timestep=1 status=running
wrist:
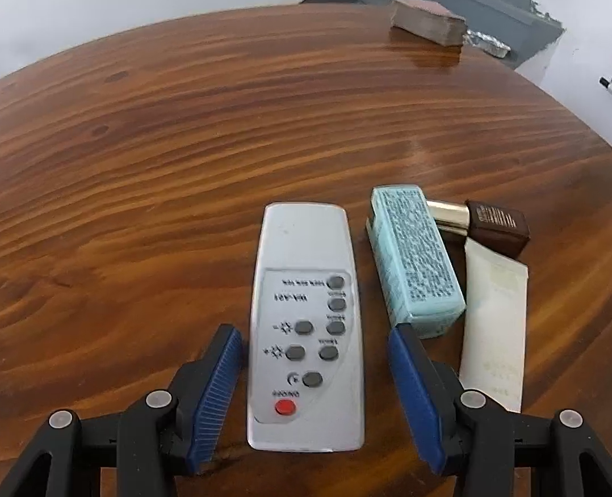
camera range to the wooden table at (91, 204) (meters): 0.170
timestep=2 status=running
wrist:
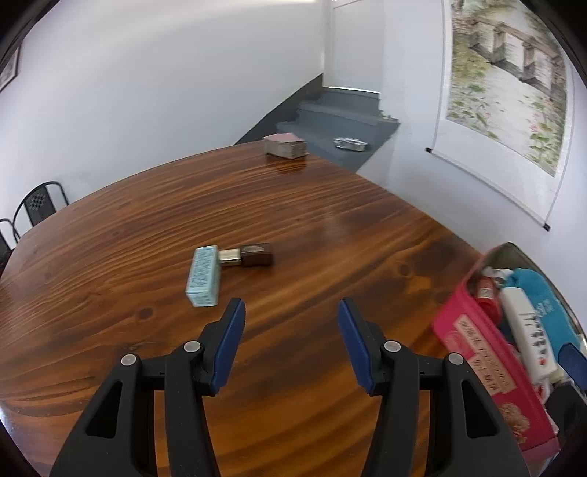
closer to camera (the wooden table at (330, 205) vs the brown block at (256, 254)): brown block
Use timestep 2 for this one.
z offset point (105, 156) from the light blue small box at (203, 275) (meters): 0.955
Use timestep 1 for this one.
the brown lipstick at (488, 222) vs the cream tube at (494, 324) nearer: cream tube
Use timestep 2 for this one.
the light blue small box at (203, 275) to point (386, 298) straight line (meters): 0.186
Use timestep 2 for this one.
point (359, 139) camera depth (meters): 1.258
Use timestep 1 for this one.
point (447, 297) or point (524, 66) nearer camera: point (447, 297)
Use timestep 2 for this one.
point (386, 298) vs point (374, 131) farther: point (374, 131)
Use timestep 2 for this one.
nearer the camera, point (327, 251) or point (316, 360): point (316, 360)
